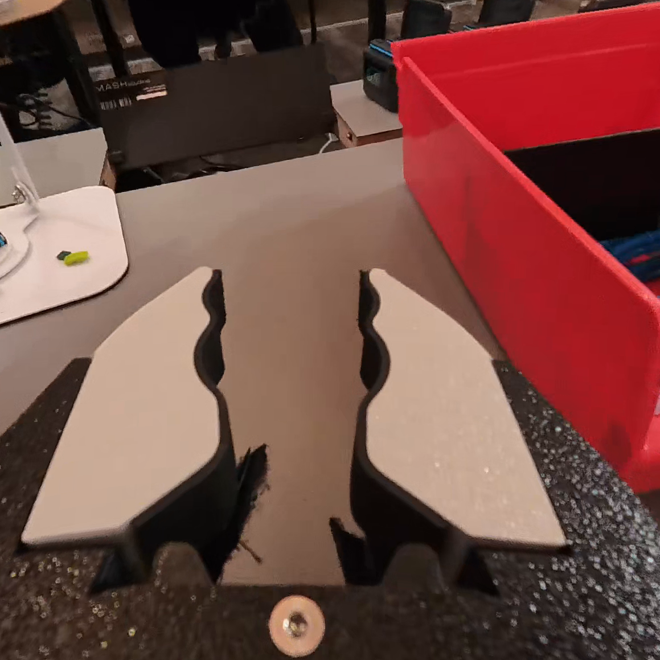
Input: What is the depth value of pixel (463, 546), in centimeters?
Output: about 6.5cm
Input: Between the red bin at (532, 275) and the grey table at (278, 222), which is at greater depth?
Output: the grey table
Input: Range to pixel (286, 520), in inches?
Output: about 7.8in
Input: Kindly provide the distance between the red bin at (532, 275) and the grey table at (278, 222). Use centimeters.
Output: about 21.3cm
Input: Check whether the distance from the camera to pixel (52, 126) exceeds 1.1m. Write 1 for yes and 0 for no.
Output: 1
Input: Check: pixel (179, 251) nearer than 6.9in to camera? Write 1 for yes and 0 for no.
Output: 0
